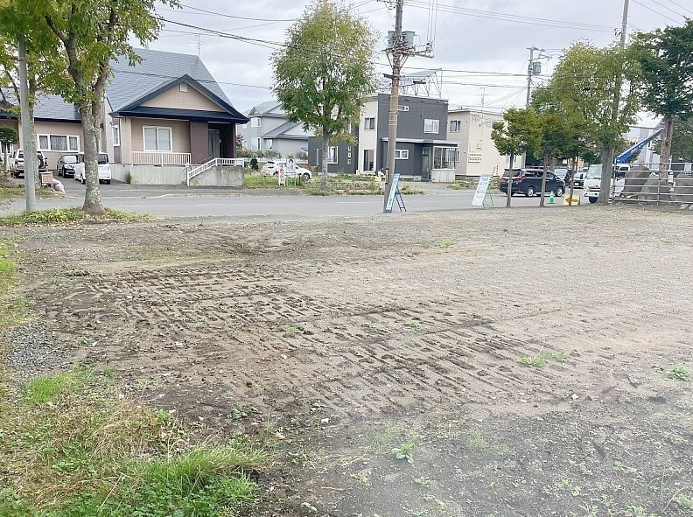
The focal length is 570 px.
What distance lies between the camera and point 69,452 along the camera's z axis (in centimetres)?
320

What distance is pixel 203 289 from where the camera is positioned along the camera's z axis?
730 cm

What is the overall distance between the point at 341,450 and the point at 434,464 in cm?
55

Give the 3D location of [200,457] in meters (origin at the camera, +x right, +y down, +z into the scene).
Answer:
(-0.80, 1.09, 3.11)

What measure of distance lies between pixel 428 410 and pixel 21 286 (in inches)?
225

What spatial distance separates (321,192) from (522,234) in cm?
1742

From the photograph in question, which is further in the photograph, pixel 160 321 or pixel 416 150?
pixel 416 150

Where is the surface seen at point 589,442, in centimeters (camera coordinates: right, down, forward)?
(150, 114, 352)

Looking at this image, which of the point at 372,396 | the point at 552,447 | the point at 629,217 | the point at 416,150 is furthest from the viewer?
the point at 416,150

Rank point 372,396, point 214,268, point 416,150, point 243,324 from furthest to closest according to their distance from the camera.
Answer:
point 416,150 → point 214,268 → point 243,324 → point 372,396

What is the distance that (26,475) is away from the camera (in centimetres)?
296

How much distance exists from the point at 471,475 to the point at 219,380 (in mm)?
2050

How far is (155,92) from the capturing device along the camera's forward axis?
33125 millimetres

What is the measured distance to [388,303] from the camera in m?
6.81

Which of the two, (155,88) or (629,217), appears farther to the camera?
(155,88)

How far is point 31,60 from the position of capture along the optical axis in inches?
642

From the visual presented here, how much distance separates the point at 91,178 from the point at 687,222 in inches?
722

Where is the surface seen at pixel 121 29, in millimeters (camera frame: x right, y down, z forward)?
(-5623, -5721, 14180)

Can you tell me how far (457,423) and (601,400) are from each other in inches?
47.2

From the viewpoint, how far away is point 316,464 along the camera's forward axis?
10.5 ft

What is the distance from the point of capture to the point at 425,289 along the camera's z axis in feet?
25.1

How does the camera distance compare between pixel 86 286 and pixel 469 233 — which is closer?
pixel 86 286

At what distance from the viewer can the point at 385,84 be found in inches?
1521
